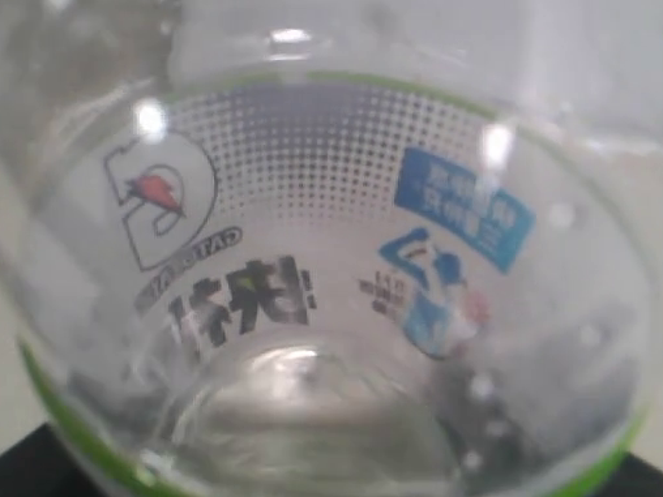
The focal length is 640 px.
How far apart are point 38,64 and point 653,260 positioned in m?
0.25

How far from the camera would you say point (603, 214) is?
0.814 ft

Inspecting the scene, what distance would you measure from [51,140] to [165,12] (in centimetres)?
8.0

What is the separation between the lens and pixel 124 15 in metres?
0.28

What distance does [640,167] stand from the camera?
10.01 inches

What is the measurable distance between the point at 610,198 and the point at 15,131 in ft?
0.77

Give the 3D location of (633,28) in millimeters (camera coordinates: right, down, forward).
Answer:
(131, -96, 283)

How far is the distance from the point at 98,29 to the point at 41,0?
3.2cm

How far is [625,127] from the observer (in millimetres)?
261

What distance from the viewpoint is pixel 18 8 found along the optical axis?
27.7cm

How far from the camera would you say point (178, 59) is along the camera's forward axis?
271 mm

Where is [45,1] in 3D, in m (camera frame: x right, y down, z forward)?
(-0.128, -0.110, 0.280)

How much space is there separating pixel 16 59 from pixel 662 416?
277 mm

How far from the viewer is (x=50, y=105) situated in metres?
0.26

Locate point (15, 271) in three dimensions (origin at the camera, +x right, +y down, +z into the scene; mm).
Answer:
(-112, 8, 225)

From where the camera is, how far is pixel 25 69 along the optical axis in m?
0.26

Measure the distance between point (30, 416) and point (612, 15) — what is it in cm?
28.0

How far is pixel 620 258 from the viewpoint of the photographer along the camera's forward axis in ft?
0.79
